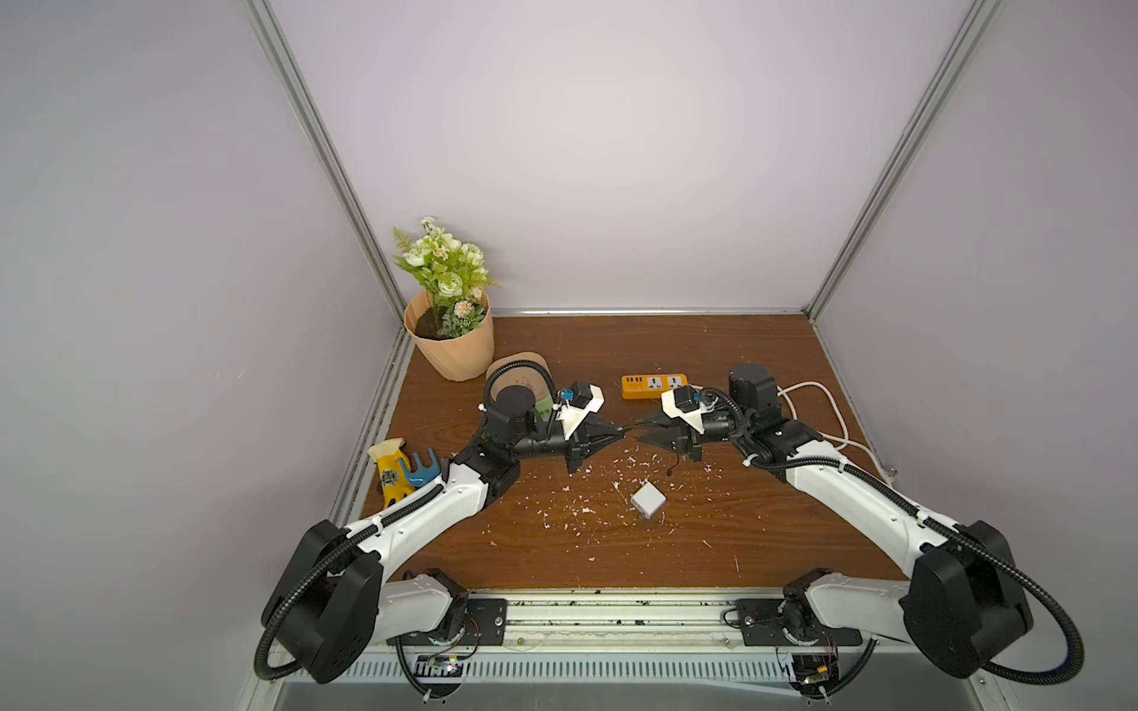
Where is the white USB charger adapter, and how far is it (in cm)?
(648, 500), 86.6 cm
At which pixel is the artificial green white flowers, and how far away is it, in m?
(454, 275), 0.927 m
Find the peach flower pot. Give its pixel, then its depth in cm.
(469, 357), 98.8 cm
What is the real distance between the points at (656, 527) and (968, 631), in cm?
51.0
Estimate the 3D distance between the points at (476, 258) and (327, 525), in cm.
63.6
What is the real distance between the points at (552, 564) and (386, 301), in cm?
82.3
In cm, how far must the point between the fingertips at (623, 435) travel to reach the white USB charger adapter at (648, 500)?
22.2
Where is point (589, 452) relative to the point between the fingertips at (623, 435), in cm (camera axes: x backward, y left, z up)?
1.6, 5.8, -2.5
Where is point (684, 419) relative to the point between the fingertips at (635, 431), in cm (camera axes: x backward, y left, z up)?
7.9, -6.4, 3.3
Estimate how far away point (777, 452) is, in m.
0.587
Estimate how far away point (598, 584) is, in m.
0.792
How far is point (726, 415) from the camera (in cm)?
66.3
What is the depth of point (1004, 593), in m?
0.414
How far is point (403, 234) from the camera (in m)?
0.996
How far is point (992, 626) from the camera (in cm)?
41.5
